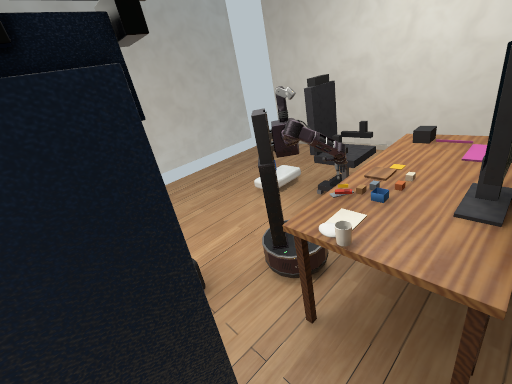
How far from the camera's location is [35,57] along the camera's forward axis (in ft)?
0.896

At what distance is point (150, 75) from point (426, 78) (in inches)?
172.71

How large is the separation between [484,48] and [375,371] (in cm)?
350.7

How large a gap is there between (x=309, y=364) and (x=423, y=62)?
145.86 inches

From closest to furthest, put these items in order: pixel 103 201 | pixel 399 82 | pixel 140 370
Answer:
pixel 103 201 < pixel 140 370 < pixel 399 82

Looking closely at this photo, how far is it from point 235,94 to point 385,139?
3490mm

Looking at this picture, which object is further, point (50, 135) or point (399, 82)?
point (399, 82)

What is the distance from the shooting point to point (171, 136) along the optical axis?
202.10 inches

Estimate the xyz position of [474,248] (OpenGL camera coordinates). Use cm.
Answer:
(82.2, -21.3, -96.2)

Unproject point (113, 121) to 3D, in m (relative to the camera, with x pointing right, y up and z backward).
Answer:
(-0.167, 0.082, -0.299)

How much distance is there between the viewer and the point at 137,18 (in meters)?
0.312

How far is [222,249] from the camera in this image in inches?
98.18

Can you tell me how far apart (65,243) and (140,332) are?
0.581 feet

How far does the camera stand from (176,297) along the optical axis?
0.406m

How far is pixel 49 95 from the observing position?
25.7 centimetres

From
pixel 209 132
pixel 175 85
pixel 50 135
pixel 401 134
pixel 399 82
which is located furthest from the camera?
pixel 209 132

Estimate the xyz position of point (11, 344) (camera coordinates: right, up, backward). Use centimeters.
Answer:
(-26.4, -16.4, -27.6)

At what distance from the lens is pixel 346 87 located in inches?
162.54

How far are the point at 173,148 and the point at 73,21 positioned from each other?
518.6cm

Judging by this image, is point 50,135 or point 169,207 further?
point 169,207

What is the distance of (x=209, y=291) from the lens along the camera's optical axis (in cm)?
202.7

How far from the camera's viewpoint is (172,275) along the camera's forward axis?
1.290ft
